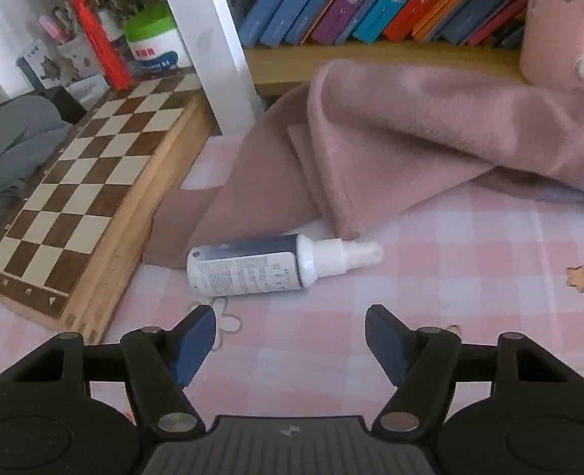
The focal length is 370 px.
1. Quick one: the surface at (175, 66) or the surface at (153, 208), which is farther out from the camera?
the surface at (175, 66)
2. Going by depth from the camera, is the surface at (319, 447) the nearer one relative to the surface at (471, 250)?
yes
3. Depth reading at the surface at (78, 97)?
~44.4cm
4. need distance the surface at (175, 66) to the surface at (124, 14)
~16.1cm
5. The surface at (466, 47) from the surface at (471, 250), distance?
~21.3cm
